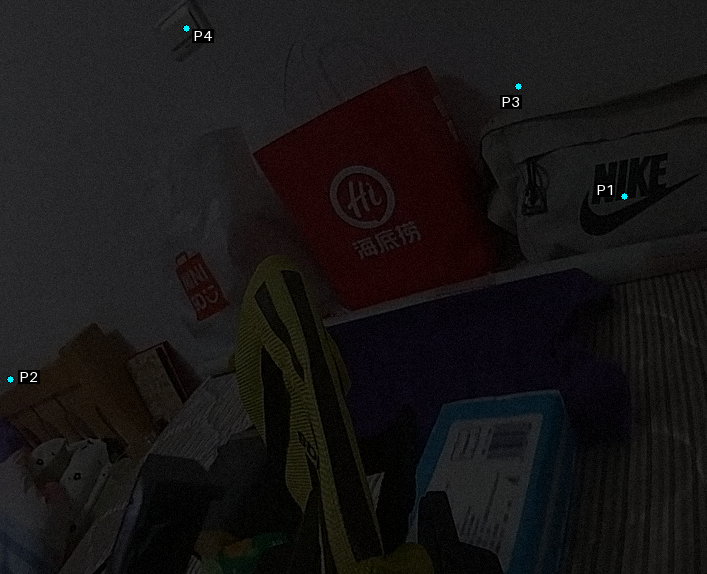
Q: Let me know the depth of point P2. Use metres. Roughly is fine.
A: approx. 1.57 meters
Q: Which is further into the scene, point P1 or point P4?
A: point P4
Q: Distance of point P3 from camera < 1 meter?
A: yes
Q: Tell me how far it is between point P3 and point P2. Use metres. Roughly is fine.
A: approx. 1.89 meters
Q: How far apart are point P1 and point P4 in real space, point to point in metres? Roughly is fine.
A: approx. 0.67 meters
